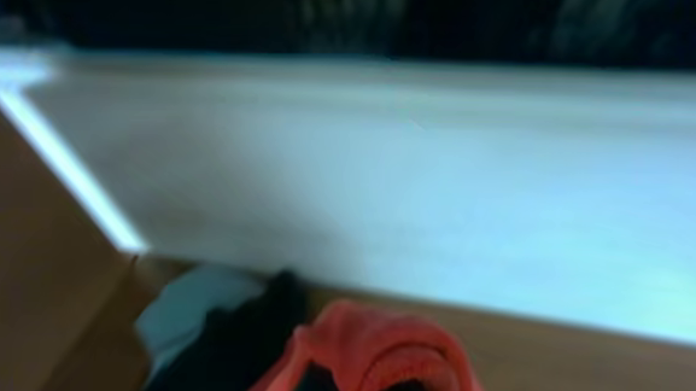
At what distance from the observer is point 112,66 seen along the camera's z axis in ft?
1.554

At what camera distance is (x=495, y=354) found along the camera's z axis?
1.874 ft

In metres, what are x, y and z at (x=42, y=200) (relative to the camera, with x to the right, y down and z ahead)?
(-0.441, 0.008, 0.577)

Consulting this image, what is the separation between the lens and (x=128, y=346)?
0.636 m

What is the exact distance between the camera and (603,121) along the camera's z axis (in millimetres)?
351

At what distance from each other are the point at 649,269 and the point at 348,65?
17.36 inches

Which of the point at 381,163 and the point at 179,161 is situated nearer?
the point at 381,163

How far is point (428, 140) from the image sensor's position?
419mm

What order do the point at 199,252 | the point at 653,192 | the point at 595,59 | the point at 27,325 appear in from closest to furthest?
the point at 595,59
the point at 653,192
the point at 27,325
the point at 199,252

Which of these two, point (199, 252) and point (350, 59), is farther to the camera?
point (199, 252)

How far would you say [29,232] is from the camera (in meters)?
0.563

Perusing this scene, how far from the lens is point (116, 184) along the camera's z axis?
0.628 m

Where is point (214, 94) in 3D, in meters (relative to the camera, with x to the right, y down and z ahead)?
(-0.152, -0.115, 0.450)

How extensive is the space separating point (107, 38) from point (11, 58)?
116mm

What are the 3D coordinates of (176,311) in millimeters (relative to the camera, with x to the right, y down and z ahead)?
(-282, 192, 654)

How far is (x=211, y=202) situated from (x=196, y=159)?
8.4 centimetres

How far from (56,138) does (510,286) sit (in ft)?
2.284

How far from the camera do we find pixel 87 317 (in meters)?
0.673

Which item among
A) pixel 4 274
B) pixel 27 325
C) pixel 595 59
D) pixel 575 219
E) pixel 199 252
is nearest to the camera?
pixel 595 59

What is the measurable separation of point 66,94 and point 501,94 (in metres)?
0.527

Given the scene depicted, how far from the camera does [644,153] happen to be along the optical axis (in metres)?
0.361

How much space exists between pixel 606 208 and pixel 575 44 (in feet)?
0.605

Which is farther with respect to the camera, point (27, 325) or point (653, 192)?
point (27, 325)
